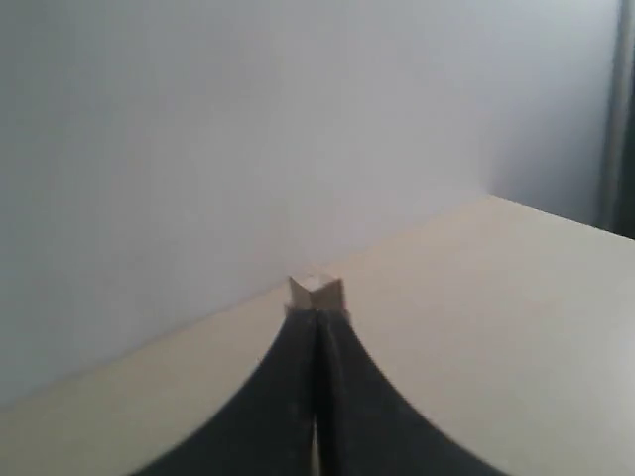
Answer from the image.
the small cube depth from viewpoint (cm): 46
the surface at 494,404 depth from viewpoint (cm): 60
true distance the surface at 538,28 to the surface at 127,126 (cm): 94
